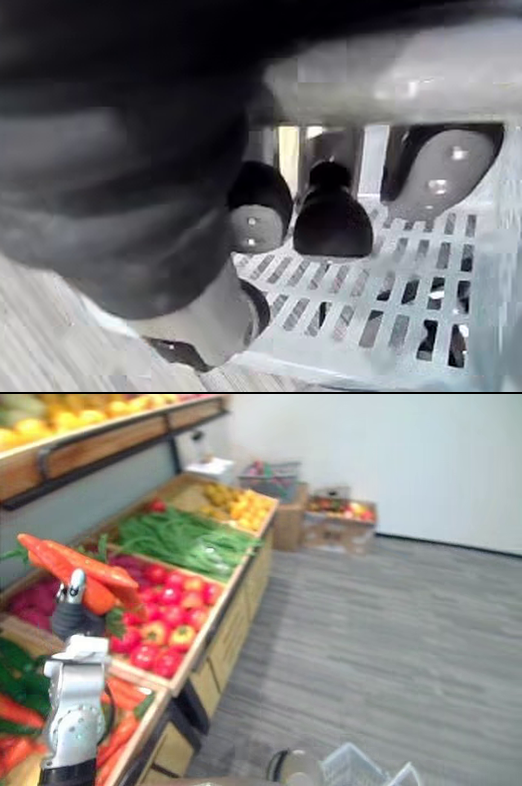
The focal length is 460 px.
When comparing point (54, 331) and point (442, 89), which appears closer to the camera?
point (442, 89)

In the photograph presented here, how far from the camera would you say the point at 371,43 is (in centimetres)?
6.9

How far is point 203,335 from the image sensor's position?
95 millimetres

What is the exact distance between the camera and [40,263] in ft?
0.228

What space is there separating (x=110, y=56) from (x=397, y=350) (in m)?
0.230

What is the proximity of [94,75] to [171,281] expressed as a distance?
36mm

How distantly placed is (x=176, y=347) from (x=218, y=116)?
57mm

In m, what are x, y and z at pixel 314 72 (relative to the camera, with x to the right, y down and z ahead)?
(0.008, -0.018, 0.072)

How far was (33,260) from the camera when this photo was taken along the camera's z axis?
0.069 metres

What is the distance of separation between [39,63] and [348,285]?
27.6 cm

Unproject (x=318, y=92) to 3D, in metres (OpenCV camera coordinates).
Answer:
(0.008, -0.015, 0.072)

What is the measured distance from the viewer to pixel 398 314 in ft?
0.881

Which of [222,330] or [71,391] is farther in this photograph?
[71,391]

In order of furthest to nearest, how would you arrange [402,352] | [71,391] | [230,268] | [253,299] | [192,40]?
[71,391] → [402,352] → [253,299] → [230,268] → [192,40]

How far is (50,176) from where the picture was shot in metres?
0.058

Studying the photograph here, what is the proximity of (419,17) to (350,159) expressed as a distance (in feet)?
0.259

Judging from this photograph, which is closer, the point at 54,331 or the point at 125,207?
the point at 125,207

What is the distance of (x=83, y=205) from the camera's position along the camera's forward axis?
0.063m

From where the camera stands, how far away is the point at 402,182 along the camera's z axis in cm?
10.0

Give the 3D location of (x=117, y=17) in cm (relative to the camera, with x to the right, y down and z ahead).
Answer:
(-1.5, -1.9, 5.2)

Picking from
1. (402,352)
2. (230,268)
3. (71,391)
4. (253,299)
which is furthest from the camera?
(71,391)

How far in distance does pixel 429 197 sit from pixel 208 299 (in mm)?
51

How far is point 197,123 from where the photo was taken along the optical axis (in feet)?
0.211
